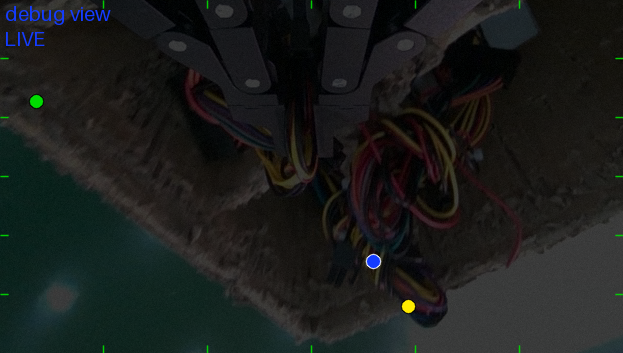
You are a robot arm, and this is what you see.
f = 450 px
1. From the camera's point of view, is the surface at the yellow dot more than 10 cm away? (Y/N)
Y
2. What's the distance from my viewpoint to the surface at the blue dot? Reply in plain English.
The depth of the surface at the blue dot is 21.9 cm.
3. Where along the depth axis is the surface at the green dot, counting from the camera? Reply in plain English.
Measured from the camera, the surface at the green dot is 17.9 cm away.
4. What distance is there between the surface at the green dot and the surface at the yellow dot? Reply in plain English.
A straight line from the surface at the green dot to the surface at the yellow dot would be 18.2 cm long.
